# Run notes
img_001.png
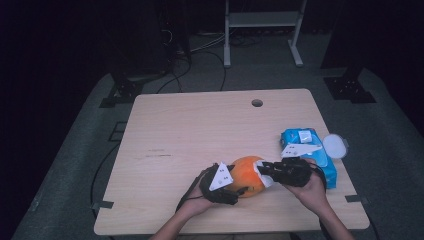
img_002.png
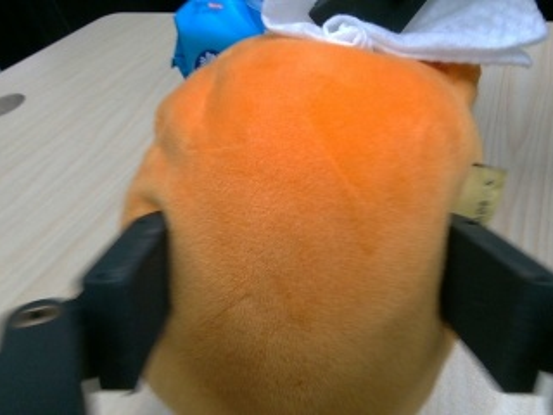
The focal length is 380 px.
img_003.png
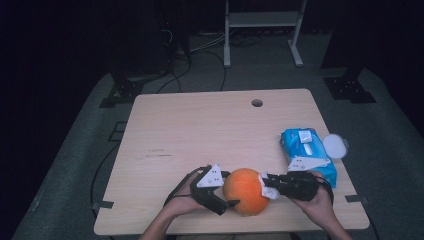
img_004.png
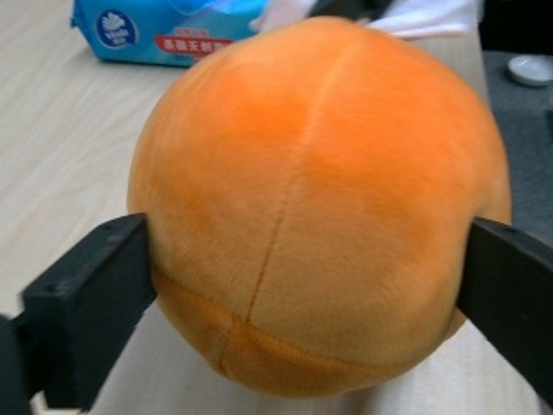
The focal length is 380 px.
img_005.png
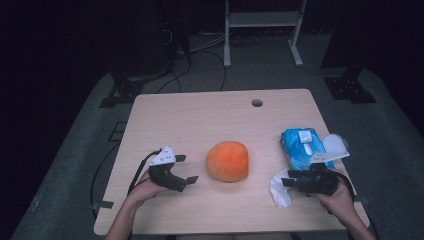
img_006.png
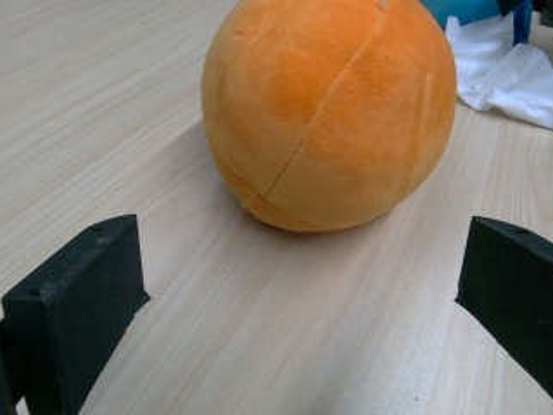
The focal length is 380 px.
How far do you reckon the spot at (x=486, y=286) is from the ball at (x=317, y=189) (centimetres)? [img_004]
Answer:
4.2
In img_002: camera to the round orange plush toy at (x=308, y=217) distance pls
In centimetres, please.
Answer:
7.2
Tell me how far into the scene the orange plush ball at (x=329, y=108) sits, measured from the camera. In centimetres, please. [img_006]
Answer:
13.9
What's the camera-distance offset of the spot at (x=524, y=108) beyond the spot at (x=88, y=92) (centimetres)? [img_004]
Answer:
102.6
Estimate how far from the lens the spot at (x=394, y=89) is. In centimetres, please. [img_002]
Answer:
9.6
